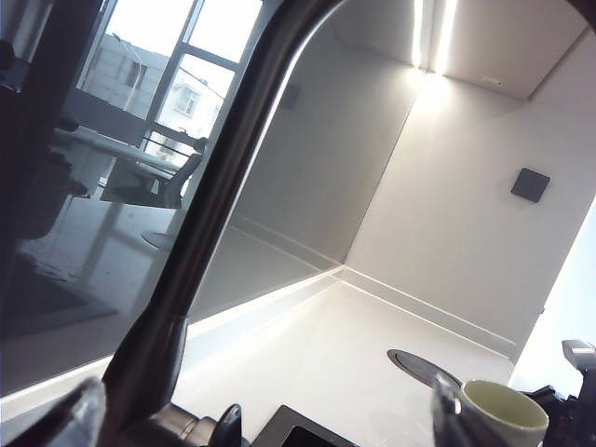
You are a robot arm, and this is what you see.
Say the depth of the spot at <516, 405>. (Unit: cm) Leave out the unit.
47.7
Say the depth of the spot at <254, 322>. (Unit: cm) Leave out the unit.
64.9
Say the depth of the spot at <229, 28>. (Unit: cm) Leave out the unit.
34.8
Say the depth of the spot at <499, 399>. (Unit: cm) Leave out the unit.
48.7
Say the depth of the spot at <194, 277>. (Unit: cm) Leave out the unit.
23.2
